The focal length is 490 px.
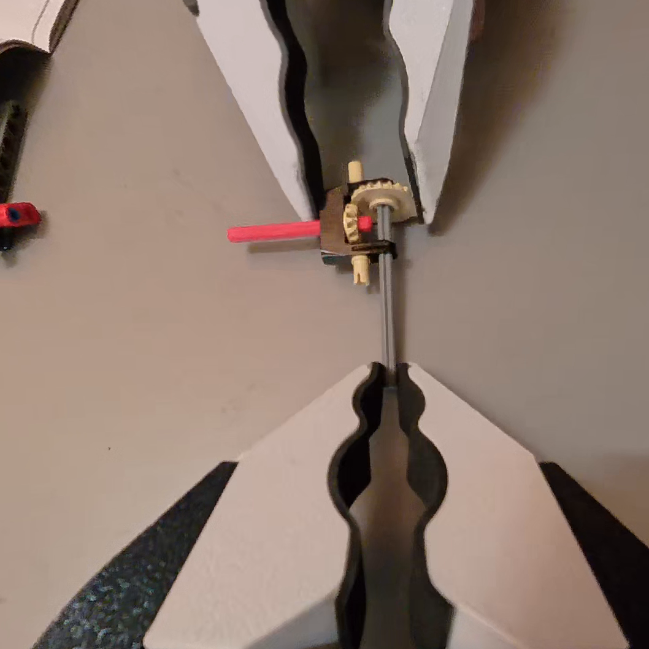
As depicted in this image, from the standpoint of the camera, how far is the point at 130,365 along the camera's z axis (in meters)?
0.176

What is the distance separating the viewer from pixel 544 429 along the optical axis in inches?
5.25

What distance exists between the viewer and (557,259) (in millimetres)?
156

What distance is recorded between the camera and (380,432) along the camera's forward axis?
14.5 cm

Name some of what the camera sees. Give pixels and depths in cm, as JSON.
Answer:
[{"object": "thin grey axle", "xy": [387, 319], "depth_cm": 15.3}, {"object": "small gear assembly", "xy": [340, 232], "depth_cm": 16.2}, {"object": "red axle", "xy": [273, 232], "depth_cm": 17.2}]

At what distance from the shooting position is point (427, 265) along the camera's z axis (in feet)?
0.543

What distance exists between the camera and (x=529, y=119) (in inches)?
7.09

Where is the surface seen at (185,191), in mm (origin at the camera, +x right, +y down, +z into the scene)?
(-48, -45, 202)

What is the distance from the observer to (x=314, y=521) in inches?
3.12

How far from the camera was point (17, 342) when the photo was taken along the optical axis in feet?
0.624

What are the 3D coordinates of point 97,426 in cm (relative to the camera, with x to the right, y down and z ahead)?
(-7.2, 3.5, 16.9)
